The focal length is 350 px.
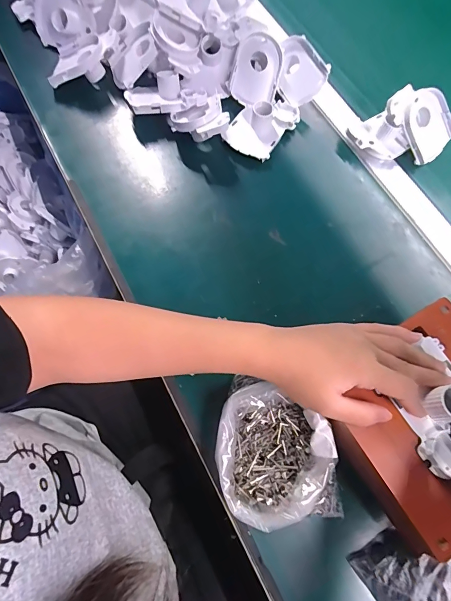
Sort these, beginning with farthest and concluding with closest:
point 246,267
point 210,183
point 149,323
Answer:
point 210,183
point 246,267
point 149,323

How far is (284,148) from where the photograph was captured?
46.3 cm

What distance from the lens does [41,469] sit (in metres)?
0.24

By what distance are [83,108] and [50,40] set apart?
10.0 cm

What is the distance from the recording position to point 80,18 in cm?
45.7

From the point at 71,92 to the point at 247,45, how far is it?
0.24 metres

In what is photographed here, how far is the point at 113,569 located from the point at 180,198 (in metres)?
0.36

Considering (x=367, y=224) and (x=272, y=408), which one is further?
(x=367, y=224)

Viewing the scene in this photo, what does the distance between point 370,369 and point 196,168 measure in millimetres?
319

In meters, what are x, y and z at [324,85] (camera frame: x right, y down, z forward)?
(0.127, -0.277, 0.447)

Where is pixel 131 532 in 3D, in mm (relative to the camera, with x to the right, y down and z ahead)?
(-80, 197, 296)

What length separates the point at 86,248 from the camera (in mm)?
481

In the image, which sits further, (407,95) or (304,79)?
(304,79)

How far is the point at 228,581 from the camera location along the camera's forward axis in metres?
0.47

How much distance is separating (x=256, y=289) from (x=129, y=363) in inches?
6.28

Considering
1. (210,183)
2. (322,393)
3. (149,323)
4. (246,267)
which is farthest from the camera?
(210,183)

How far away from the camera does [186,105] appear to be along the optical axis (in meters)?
0.43

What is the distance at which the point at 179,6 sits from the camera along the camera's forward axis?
0.43 m

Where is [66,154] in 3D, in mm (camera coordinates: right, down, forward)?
(-203, -187, 444)

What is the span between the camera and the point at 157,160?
1.446 ft

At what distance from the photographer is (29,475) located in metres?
0.23

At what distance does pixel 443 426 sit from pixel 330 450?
8.9 cm

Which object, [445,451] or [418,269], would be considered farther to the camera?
[418,269]
